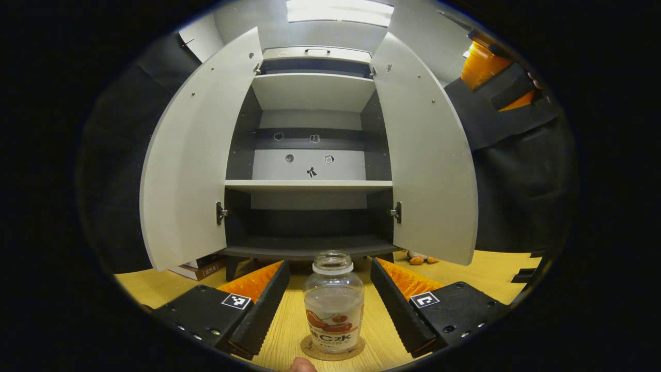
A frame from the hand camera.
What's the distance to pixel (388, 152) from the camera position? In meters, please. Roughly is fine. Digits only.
0.45
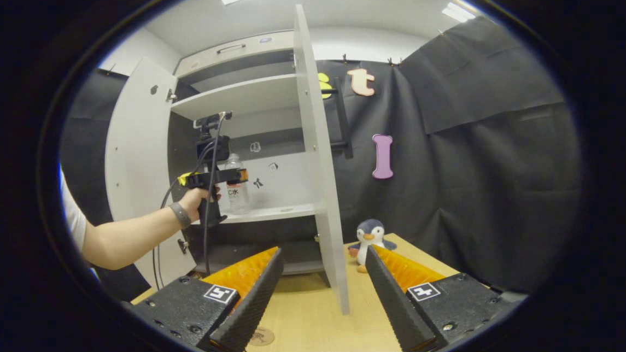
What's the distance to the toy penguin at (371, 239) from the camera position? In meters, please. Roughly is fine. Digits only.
0.56
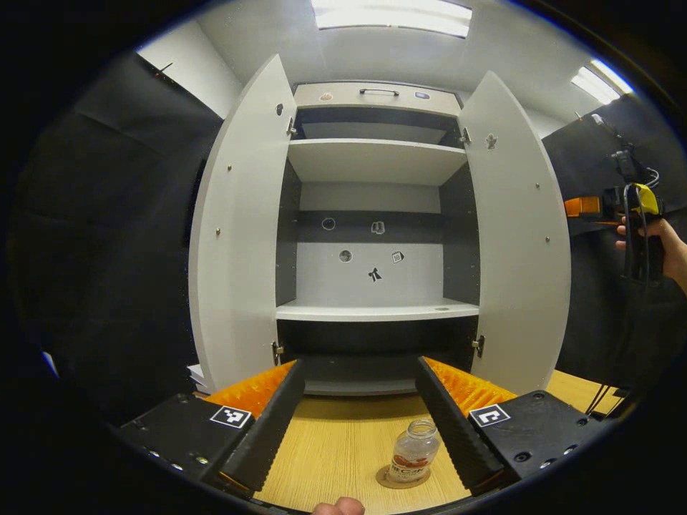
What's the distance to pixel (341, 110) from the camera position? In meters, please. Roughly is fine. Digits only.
0.50
